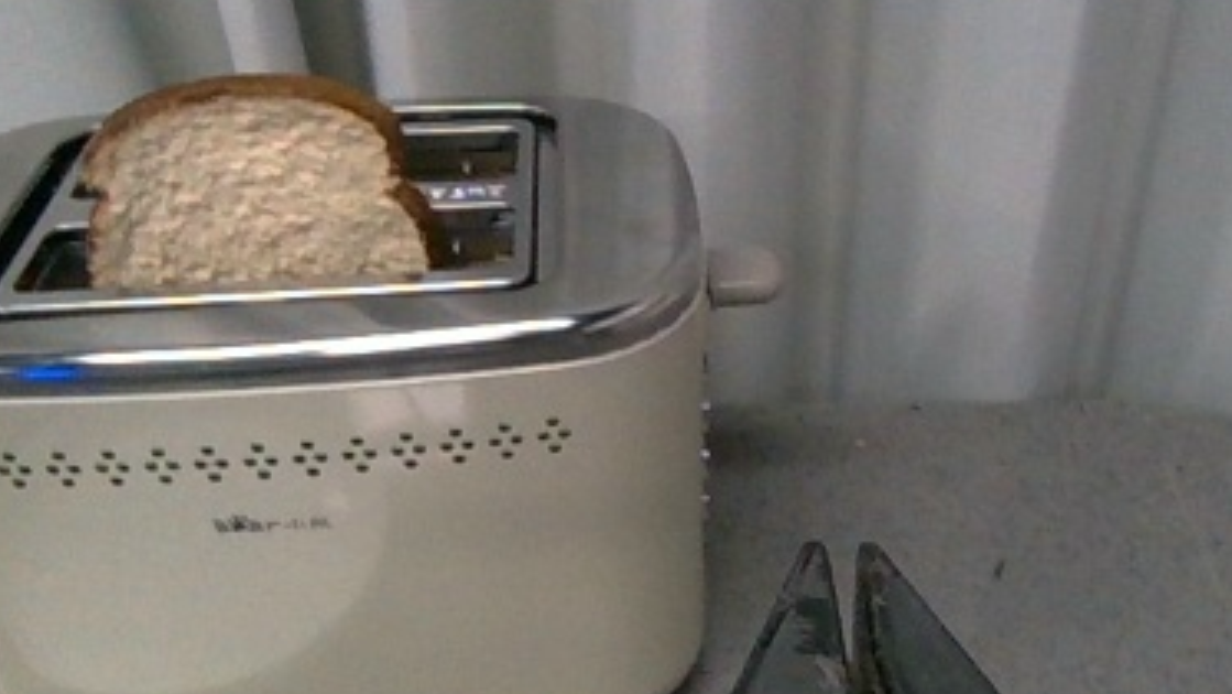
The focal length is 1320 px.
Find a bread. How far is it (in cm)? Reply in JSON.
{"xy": [229, 176], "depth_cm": 38.0}
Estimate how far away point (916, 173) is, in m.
0.594
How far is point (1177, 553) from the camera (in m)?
0.537
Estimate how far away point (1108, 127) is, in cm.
56.5
